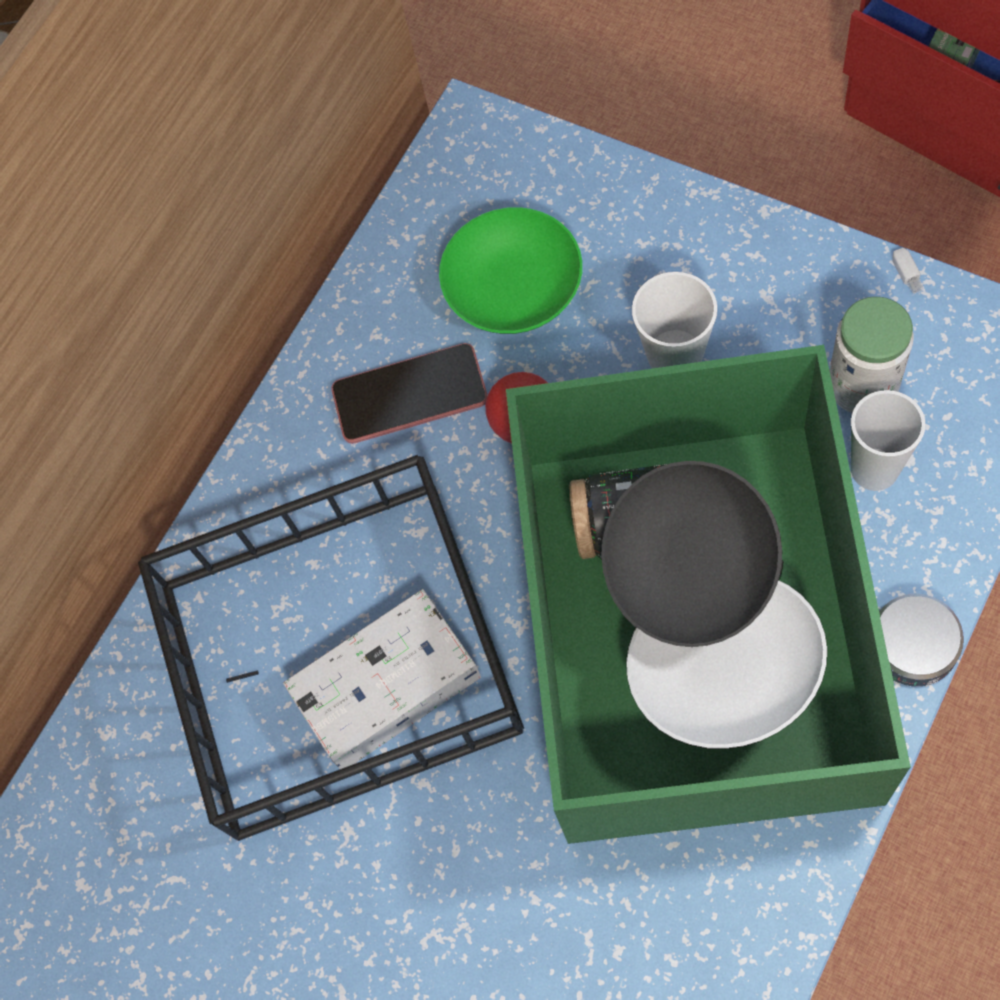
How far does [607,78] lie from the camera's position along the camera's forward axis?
2.833m

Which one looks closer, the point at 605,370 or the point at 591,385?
the point at 591,385

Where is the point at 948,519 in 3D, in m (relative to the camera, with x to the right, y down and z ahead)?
(0.448, 0.019, 1.525)

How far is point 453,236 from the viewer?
1.667m

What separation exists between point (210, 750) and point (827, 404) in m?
0.682

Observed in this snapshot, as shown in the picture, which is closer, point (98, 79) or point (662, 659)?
point (98, 79)

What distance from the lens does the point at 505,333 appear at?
5.308ft

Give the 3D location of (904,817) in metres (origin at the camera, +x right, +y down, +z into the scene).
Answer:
(0.603, 0.473, 2.276)

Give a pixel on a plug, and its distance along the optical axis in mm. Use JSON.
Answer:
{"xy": [907, 270], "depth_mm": 1617}

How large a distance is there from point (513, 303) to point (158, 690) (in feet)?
1.828

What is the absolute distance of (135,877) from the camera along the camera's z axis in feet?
4.862

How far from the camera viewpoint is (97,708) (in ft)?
5.089

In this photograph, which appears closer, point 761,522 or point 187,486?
point 761,522

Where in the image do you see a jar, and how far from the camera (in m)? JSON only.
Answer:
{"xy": [870, 350], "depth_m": 1.462}

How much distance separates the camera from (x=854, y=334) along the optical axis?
1470mm

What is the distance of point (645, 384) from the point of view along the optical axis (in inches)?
56.95

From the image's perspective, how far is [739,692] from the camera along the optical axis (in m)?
1.410

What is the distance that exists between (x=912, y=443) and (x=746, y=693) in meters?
0.299

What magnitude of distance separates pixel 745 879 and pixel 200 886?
0.519 metres
